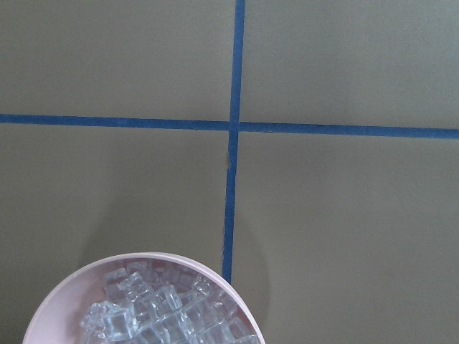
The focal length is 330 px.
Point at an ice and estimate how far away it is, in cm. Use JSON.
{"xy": [120, 322], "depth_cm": 29.2}
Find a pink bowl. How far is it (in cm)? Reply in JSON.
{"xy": [53, 325], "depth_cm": 28.9}
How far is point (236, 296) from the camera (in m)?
0.26
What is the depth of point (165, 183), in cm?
35.9
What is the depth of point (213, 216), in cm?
35.5
